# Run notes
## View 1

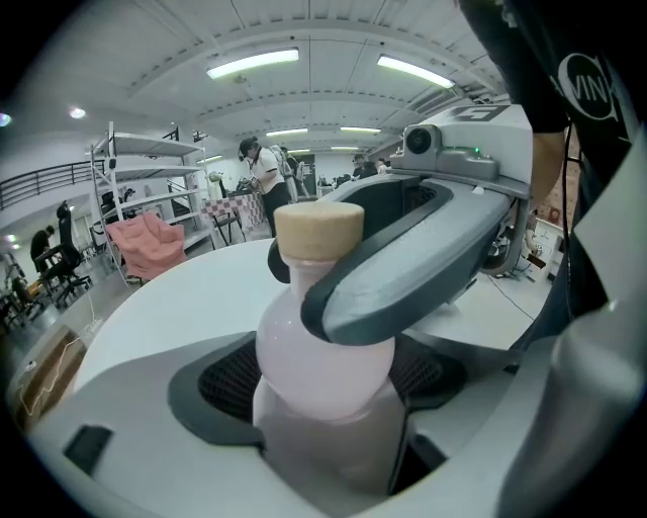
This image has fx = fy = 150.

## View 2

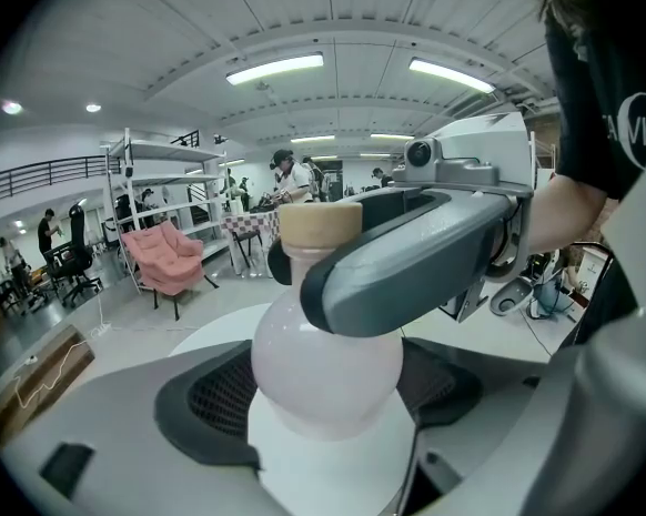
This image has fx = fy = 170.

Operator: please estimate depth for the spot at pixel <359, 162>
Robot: ~5.03 m
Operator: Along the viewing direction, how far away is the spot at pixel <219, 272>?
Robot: ~2.17 m
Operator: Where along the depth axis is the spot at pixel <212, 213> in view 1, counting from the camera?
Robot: ~1.52 m
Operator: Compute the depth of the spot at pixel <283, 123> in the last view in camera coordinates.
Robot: ~3.59 m
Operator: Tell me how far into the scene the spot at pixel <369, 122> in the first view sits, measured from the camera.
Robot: ~3.83 m
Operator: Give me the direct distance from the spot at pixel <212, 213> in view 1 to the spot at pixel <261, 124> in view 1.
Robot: ~4.06 m
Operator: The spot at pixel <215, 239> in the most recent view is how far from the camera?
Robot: ~3.27 m
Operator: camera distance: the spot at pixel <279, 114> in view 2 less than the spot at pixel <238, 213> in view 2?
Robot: No
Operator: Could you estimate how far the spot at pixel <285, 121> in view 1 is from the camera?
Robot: ~3.61 m
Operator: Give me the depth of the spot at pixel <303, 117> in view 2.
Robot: ~3.32 m
